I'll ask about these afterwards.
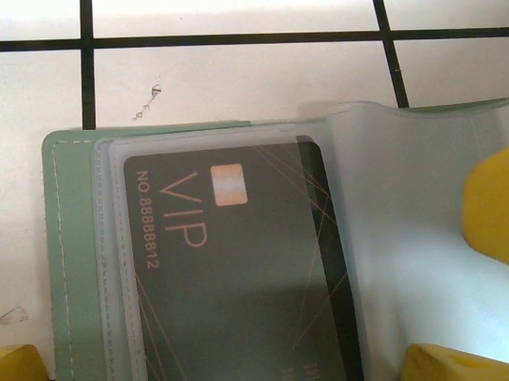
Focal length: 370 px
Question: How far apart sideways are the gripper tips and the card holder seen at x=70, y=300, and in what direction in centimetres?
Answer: 4 to the left

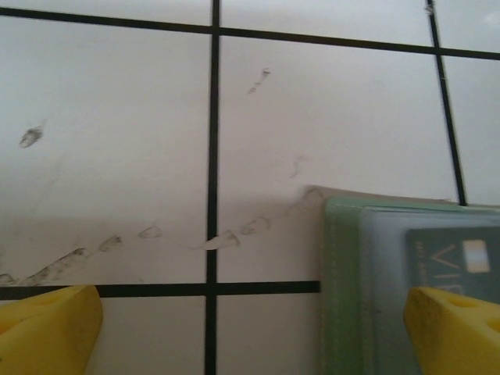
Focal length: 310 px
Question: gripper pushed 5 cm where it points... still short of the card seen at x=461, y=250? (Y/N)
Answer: N

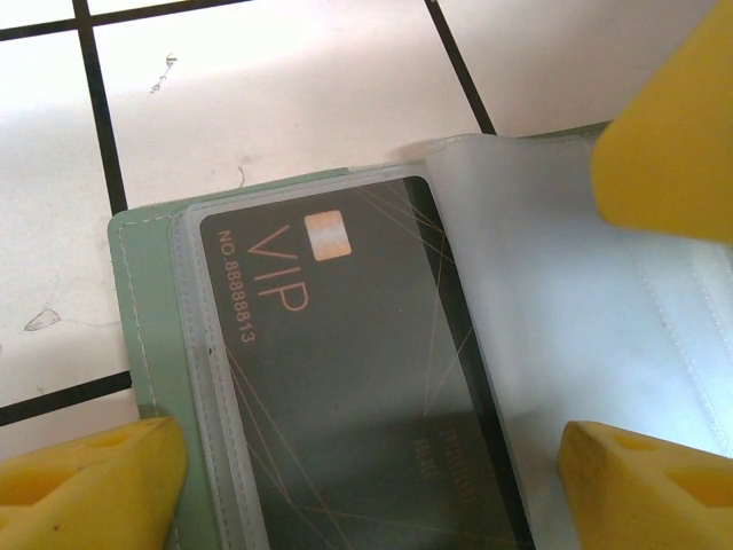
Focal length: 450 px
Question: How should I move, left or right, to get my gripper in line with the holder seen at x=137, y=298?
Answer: left

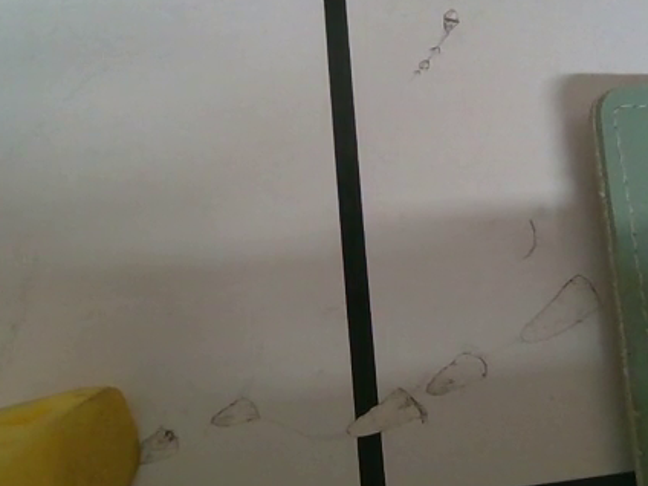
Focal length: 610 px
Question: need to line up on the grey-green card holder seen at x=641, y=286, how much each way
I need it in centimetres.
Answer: 4 to the right, then 2 up

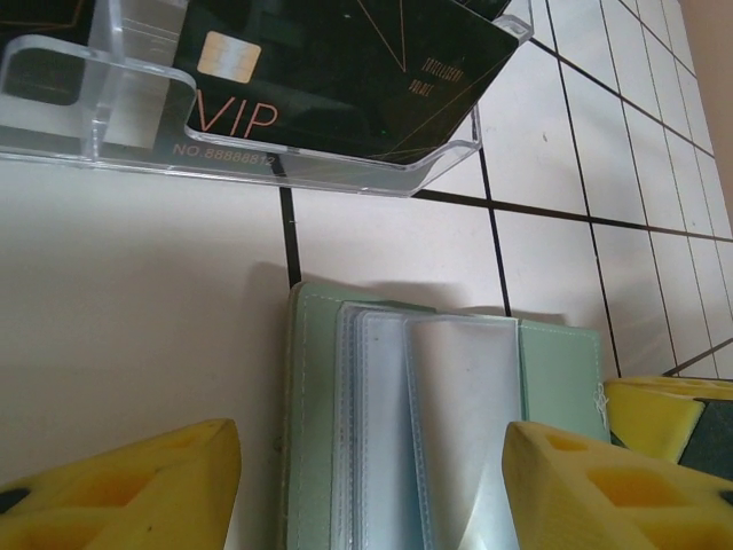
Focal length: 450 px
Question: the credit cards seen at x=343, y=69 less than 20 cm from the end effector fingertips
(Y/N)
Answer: Y

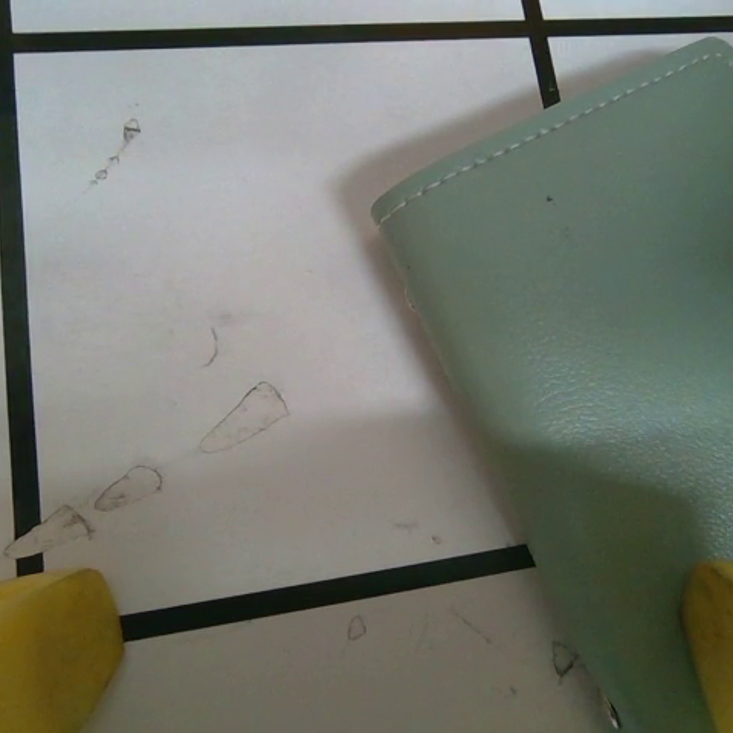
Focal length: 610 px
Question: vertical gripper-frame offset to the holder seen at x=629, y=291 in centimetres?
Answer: 4 up

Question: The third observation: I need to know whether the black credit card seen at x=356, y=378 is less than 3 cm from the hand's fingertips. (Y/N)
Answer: Y

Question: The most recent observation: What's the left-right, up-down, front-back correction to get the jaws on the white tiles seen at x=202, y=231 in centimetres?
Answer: 3 to the left, then 5 up, then 3 forward

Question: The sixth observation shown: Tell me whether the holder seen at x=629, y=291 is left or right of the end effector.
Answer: right

